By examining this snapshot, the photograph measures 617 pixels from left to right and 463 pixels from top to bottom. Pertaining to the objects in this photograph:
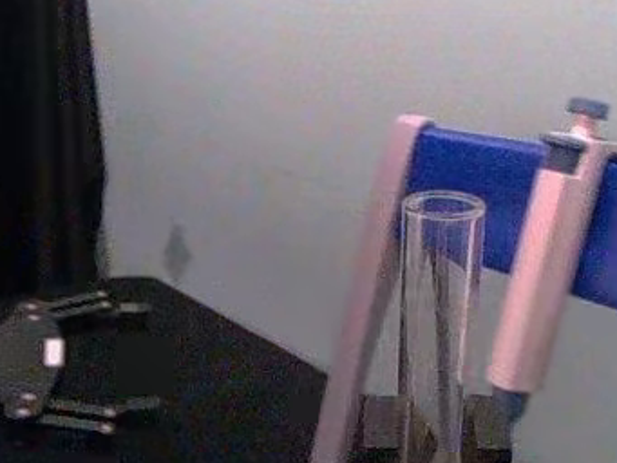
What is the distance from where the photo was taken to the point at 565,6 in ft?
1.41

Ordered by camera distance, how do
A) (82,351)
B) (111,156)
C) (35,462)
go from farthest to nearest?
(111,156) → (82,351) → (35,462)

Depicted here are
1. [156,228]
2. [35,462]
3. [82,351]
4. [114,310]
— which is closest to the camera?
[114,310]

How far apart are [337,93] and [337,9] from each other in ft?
0.23

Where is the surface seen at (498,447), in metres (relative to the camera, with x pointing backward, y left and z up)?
(-0.139, -0.038, -0.043)

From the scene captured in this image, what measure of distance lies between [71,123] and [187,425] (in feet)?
1.75

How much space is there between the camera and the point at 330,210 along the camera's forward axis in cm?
65.5

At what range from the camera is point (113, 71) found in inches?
37.40

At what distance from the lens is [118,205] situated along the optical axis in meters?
1.00

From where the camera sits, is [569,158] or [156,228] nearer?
[569,158]

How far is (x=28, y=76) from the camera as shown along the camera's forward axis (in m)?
0.97

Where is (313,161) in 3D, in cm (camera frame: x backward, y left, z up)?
(-66.3, -0.6, 6.5)

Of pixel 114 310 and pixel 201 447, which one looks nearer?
pixel 114 310

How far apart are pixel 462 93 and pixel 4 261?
29.50 inches

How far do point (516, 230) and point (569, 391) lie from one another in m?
0.18

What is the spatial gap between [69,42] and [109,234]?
0.27 m

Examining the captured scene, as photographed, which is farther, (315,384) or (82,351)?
(82,351)

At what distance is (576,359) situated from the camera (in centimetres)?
46.6

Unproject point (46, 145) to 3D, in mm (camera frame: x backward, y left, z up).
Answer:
(-985, 343, 115)

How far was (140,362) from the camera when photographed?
717 millimetres

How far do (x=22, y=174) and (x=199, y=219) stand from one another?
318 millimetres

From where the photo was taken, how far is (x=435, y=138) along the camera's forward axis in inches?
15.71

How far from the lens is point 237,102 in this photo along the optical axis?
742 mm
